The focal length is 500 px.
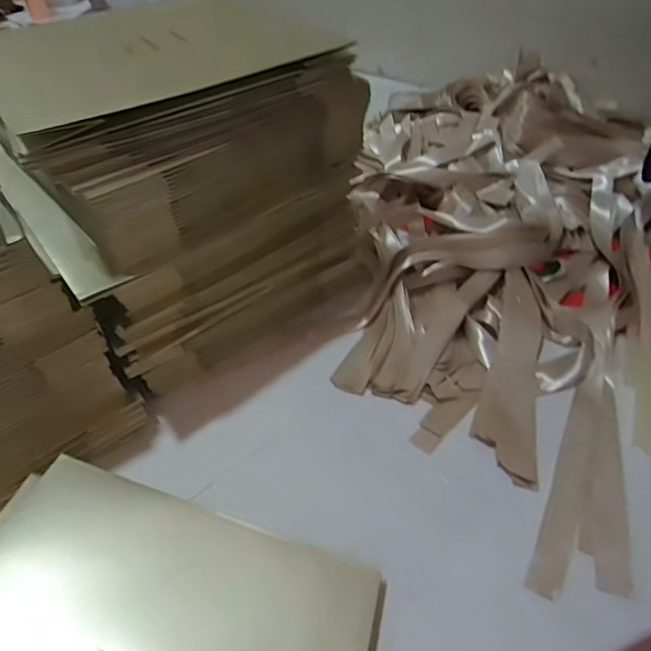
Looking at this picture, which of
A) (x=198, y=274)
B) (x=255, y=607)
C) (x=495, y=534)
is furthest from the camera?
(x=198, y=274)

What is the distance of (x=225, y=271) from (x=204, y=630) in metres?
0.312

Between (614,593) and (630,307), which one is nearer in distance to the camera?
(614,593)

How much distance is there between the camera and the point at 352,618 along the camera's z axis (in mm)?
375

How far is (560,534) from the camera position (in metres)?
0.426

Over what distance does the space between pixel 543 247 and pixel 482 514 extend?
38.4cm

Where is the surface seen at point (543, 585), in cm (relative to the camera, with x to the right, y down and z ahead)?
(16.6, 19.9, 40.2)

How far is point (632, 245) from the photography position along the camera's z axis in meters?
0.674

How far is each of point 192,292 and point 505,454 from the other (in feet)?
1.110

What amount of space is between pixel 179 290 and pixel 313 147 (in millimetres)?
199

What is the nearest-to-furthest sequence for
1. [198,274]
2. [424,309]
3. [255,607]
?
[255,607] < [198,274] < [424,309]

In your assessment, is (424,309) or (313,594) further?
(424,309)

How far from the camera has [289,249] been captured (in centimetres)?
54.8

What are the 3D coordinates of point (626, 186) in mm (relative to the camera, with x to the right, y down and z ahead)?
(413, -192, 709)

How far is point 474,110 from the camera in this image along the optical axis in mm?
859

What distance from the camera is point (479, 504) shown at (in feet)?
1.485

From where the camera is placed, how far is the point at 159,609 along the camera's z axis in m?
0.364

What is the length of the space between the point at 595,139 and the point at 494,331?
17.18 inches

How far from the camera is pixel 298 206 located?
0.527 meters

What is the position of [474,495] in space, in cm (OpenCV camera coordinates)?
(13.1, 15.0, 45.8)

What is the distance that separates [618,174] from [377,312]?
404 mm

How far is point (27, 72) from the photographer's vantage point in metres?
0.487

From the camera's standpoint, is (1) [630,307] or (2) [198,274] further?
(1) [630,307]
